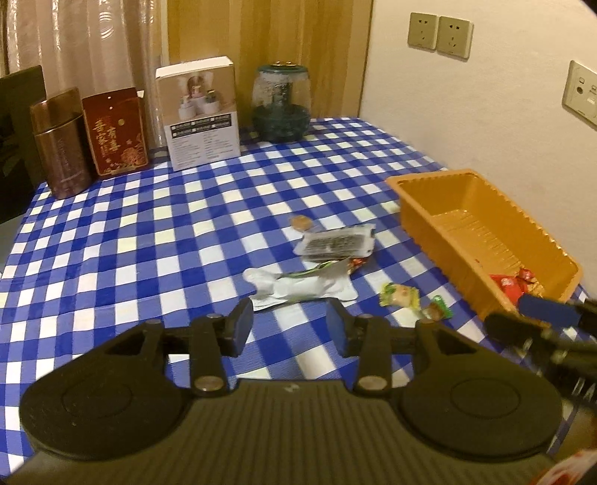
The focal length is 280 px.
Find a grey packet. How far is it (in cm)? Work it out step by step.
Location: (333, 244)
Endpoints: (294, 250), (375, 239)
Size in pixels = √((375 - 294)² + (250 - 239)²) = 82 px
Actual size ≈ 9.3 cm
Distance = focal length · actual size / size in pixels = 280 · 9.3 / 82 = 31.8 cm
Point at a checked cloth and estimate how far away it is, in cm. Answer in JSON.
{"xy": [149, 238], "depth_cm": 34.3}
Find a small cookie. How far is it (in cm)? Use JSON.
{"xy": [300, 222], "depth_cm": 36.2}
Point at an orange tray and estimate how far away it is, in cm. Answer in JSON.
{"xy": [421, 223], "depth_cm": 32.0}
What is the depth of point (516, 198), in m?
0.399
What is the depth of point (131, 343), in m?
0.074
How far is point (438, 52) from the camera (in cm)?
44.5
